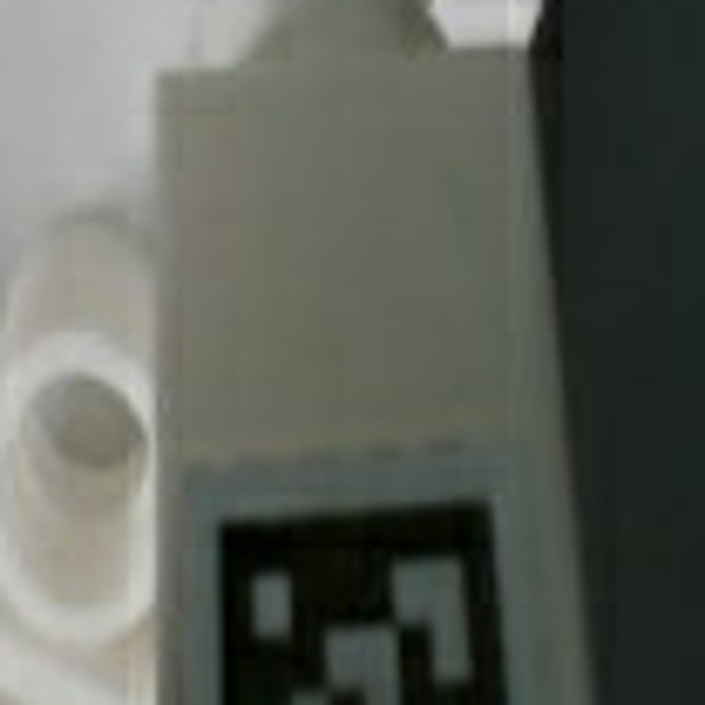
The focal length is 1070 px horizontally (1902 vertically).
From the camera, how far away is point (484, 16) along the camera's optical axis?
0.161m

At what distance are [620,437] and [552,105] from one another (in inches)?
1.73

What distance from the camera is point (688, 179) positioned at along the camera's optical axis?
0.668 feet

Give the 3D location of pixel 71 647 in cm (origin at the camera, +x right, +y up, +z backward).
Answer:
(-5.0, -3.0, -18.9)

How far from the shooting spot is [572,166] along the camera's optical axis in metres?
0.200

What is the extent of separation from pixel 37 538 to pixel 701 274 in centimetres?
12.7

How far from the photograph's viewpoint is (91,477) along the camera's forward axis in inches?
7.70

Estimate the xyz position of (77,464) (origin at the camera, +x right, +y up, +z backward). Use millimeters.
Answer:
(-51, -12, -195)

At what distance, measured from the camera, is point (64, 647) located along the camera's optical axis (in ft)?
0.620

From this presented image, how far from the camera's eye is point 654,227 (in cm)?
20.5

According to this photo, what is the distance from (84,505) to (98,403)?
11mm

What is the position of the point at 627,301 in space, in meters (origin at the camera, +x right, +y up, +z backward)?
(0.053, 0.005, -0.209)

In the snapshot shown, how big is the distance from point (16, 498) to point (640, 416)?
0.394 feet

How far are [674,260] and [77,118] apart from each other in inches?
4.42

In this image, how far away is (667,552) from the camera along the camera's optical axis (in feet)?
0.740

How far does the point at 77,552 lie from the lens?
0.618 feet

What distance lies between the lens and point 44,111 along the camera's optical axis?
183mm
